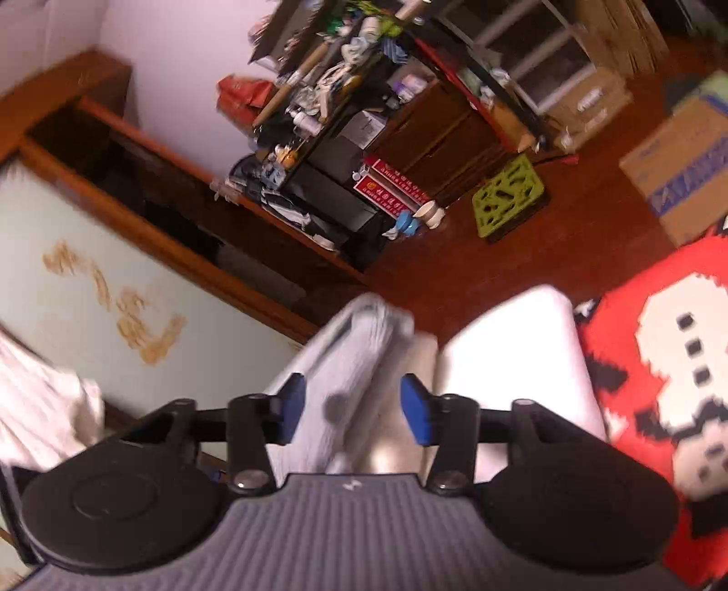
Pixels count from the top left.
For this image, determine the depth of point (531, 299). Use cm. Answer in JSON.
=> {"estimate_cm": 16.4}
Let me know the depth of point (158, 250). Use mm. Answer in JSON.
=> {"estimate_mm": 1296}
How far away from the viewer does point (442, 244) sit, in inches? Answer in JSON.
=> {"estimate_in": 56.5}
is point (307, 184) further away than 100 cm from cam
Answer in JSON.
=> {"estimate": true}
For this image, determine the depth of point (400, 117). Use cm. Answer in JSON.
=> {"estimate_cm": 128.2}
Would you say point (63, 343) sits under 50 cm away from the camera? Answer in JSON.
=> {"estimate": false}
